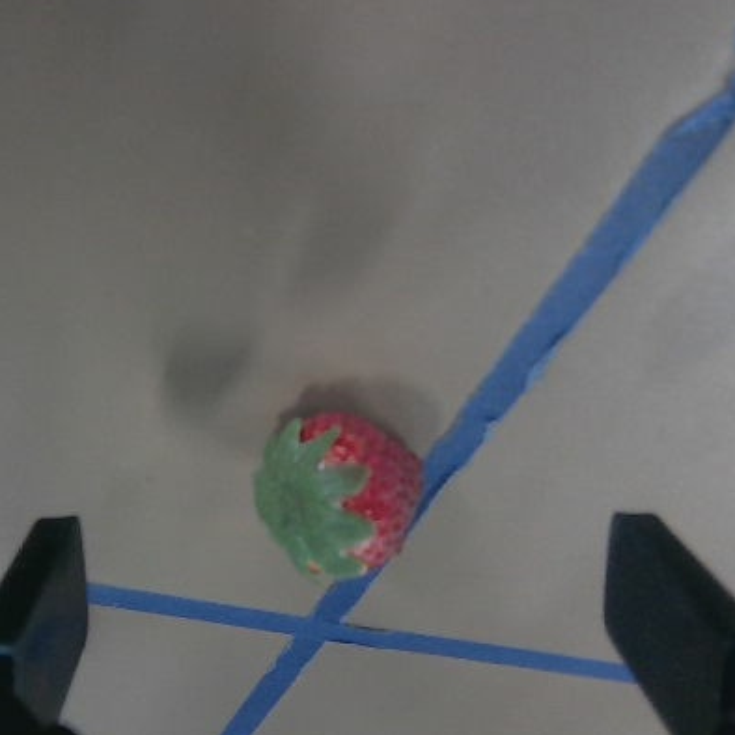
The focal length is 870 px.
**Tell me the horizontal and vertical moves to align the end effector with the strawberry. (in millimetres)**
1 millimeter left / 10 millimeters up.

